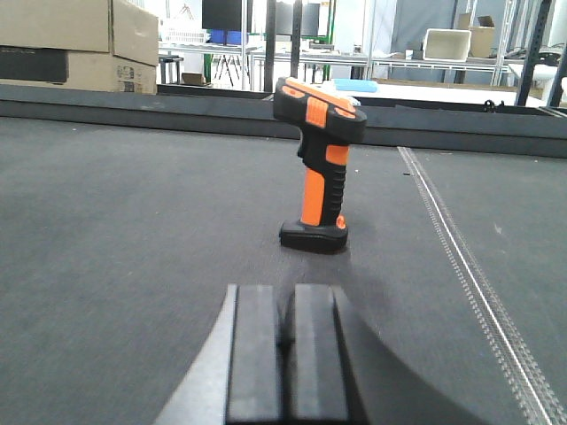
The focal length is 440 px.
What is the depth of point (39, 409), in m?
0.281
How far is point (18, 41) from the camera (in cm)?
103.7
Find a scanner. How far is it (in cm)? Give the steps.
Location: (319, 169)
Endpoints: (296, 247), (323, 88)
Size in pixels = sqrt((323 - 296)**2 + (247 - 88)**2) = 161 px
True size ~ 17.9 cm
Distance from the camera = focal length * true size / size in pixels = 440 * 17.9 / 161 = 48.9 cm
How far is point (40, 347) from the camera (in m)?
0.335
